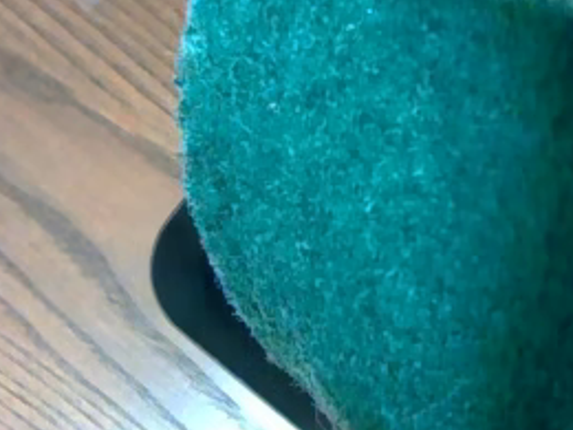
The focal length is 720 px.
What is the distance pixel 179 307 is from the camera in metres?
0.24

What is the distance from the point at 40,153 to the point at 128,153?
0.04m

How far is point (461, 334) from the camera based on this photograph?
5.8cm

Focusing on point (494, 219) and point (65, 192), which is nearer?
point (494, 219)

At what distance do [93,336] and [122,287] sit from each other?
21 mm

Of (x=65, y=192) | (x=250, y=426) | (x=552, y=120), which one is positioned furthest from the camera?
(x=65, y=192)

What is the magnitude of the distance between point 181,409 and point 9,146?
0.12m

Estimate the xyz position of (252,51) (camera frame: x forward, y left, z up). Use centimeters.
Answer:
(6.5, 0.3, 1.4)

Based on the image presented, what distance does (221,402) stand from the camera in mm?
280

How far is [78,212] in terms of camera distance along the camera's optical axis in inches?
11.73

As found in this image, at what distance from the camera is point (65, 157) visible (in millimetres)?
300

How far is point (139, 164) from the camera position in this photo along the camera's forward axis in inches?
11.50

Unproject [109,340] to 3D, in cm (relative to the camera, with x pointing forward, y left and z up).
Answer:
(29.3, 6.4, -4.8)

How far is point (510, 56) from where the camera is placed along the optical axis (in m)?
0.06

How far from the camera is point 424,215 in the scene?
0.195 ft

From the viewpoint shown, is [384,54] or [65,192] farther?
[65,192]

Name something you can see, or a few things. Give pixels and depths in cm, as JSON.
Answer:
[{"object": "green sponge", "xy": [474, 250], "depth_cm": 5.8}]
